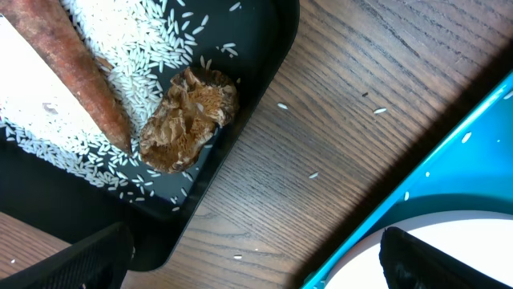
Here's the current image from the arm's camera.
To line up with the black tray near (50, 199), the gripper should sidestep left.
to line up with the gripper, the sausage near (38, 18) should go in the frame to the right.
Vertical direction in the photo, the black tray near (50, 199) to the sausage near (38, 18): up.
